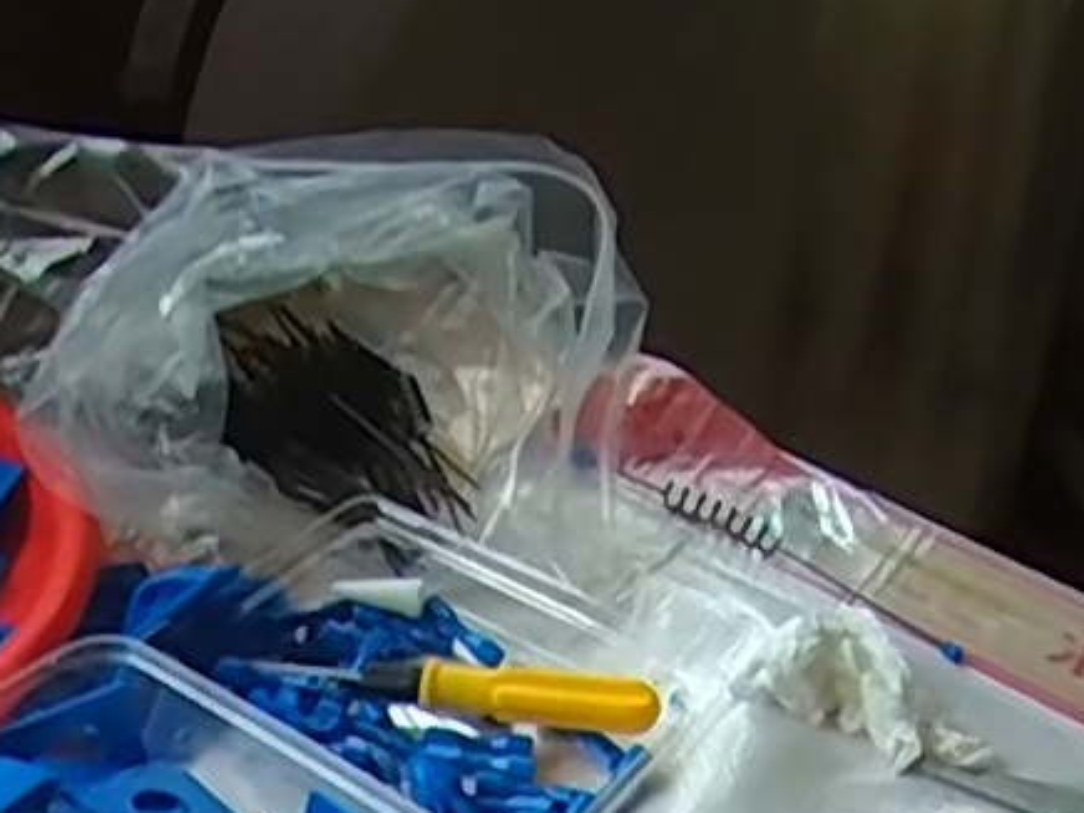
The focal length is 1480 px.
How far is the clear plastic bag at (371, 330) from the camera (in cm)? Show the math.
Endpoints: (43, 354), (632, 354)
Physical size ≈ 24.3 cm
Apparent size = 632 − 43 = 589 px
Depth = focal length × physical size / apparent size = 1480 × 24.3 / 589 = 61.1 cm
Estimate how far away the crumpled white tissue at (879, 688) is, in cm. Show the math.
Endpoints: (765, 638), (993, 752)
Physical size ≈ 9.0 cm
Apparent size = √((993 − 765)² + (752 − 638)²) = 255 px
Depth = focal length × physical size / apparent size = 1480 × 9.0 / 255 = 52.2 cm
